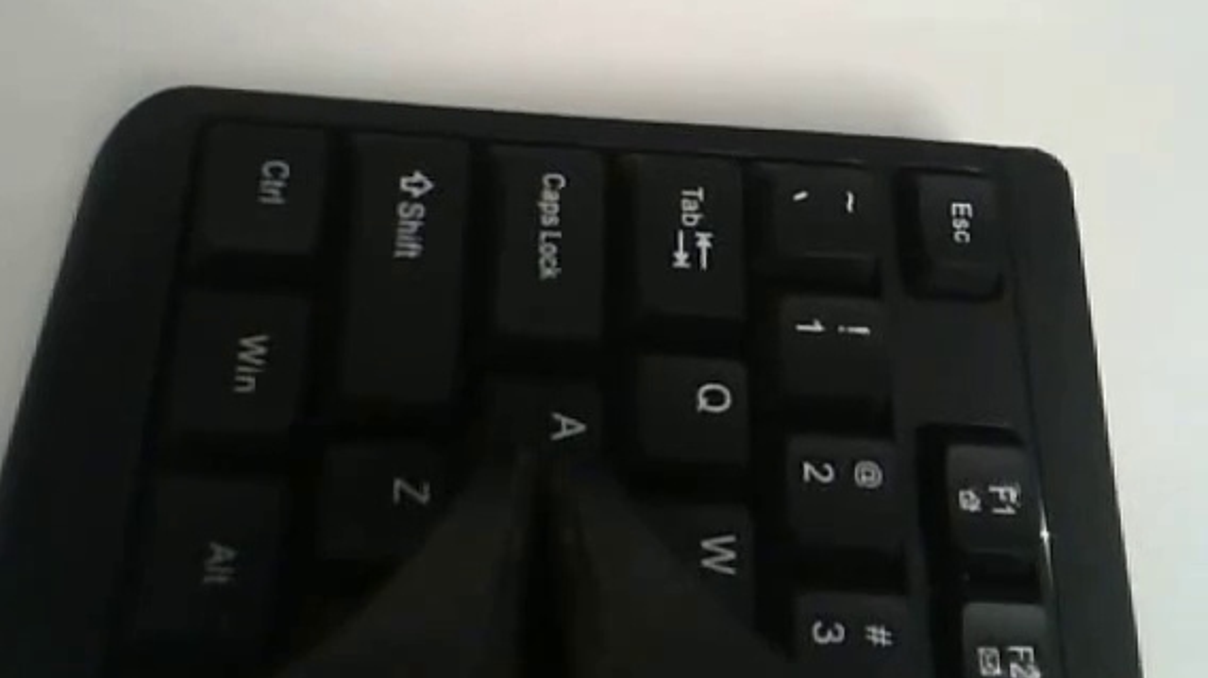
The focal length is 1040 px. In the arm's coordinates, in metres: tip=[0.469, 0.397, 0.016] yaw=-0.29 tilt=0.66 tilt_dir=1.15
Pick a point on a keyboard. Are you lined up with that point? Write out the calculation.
Keyboard: pixel (817, 339)
Going straight down, the gripper lands at: (517, 578)
Error right in the picture ≈ 0.037 m
Error up in the picture ≈ 0.031 m
Picture right, in the arm's axes = (cos(yaw), sin(yaw)) = (cos(-0.29), sin(-0.29)) = (0.958, -0.286)
Picture up, in the arm's axes = (-sin(yaw), cos(yaw)) = (0.286, 0.958)
Move = error right × picture right + error up × picture up = 0.037 × (0.958, -0.286) + 0.031 × (0.286, 0.958) = (0.044, 0.019) m
Goal = tip + move = (0.469, 0.397) + (0.044, 0.019) = (0.513, 0.416) m
Length of the move = √(0.044² + 0.019²) = 0.048 m
Lined up (within 0.02 m)? 0.048 ≥ 0.02, so no
